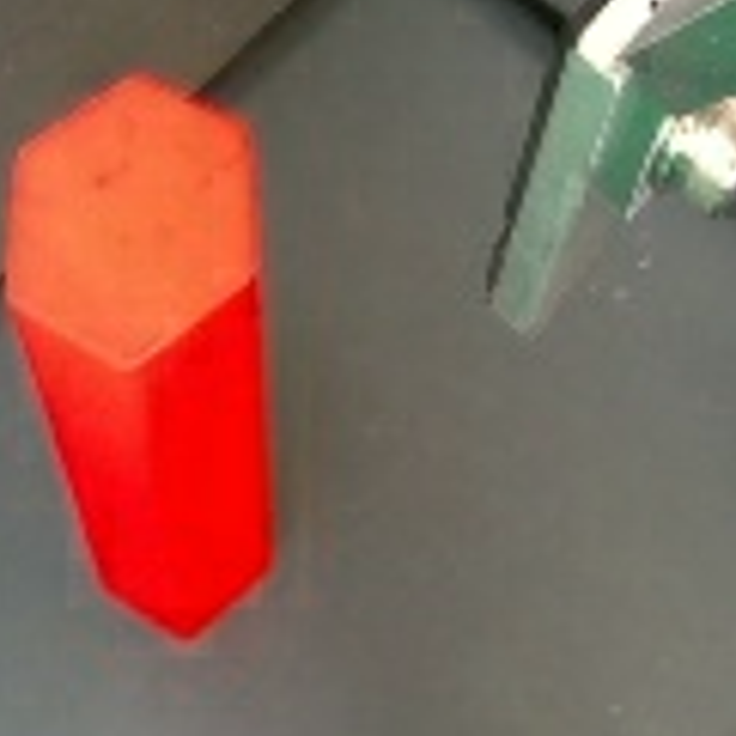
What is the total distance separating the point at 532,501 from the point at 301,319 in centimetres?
7.5

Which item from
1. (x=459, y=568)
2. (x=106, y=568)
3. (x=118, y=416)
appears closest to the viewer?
(x=118, y=416)

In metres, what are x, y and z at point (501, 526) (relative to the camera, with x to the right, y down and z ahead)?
(0.034, 0.030, 0.261)

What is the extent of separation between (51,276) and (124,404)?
0.02 m

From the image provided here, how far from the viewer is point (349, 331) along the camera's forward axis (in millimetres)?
281

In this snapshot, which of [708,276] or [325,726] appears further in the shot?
[708,276]

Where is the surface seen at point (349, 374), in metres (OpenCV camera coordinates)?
(-0.006, 0.001, 0.275)

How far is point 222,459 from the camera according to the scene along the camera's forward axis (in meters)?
0.20

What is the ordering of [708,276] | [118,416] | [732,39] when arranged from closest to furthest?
[732,39]
[118,416]
[708,276]

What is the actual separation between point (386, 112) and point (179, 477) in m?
0.16

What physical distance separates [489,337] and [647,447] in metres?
0.05

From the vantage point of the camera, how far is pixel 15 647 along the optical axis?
0.779ft

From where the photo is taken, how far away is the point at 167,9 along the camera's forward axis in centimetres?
29.5

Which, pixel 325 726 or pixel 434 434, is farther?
pixel 434 434

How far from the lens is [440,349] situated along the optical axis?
0.28 m

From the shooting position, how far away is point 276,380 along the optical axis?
0.27m

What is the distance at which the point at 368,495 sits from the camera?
26.1 centimetres

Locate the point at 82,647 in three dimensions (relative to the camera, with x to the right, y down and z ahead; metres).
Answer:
(-0.072, 0.053, 0.239)

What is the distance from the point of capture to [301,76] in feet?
1.05

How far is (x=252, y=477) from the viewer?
21.1 cm

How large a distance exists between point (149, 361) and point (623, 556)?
14.8cm
